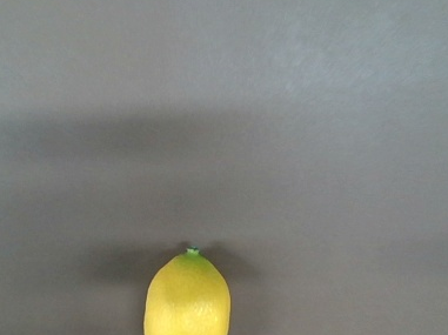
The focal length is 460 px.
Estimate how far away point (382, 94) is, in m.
0.31
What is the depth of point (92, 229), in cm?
34.7
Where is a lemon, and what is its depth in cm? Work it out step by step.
Position in the image: (186, 320)
Endpoints: (146, 307), (228, 314)
Apparent span = √((228 − 146)² + (314 − 307)²) = 82 px
Real span ≈ 5.5 cm
Distance = focal length × real span / apparent span = 460 × 5.5 / 82 = 30.9 cm
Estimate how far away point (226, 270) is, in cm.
34.9
